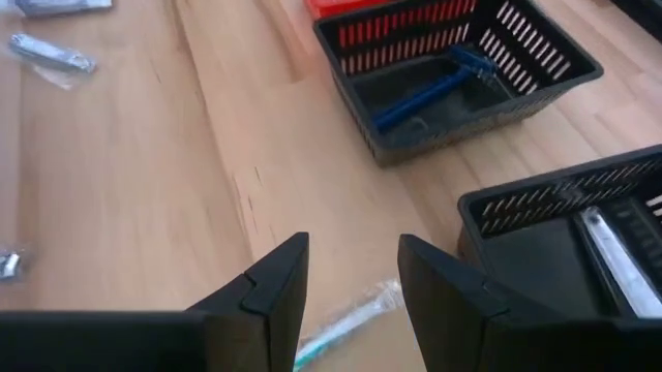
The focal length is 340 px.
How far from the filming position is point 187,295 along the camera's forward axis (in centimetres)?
19.9

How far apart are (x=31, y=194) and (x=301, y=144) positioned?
18.7 centimetres

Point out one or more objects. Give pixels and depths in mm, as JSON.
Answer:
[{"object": "black slotted bins", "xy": [538, 71], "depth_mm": 240}, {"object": "wrapped toothbrush", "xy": [347, 326], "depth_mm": 189}, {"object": "razor", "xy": [429, 92], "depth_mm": 255}]

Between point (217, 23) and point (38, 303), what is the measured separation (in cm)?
25.4

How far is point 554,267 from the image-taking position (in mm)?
202

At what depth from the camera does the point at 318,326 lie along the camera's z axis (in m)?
0.191

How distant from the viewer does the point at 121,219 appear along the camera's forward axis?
0.220m

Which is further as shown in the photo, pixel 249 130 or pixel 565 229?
pixel 249 130

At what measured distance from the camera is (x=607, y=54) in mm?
289

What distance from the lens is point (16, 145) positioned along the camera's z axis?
0.247m

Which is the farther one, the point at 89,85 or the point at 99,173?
the point at 89,85

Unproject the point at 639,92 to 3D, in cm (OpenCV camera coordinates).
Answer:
(25.1, -7.8, 27.0)

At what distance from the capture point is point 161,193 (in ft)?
0.750

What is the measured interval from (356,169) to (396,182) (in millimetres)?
29

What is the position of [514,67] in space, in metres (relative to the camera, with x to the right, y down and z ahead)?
(0.143, -0.093, 0.257)

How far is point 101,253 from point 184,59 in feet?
0.558

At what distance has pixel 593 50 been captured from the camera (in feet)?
0.954

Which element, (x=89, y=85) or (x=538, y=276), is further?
(x=89, y=85)
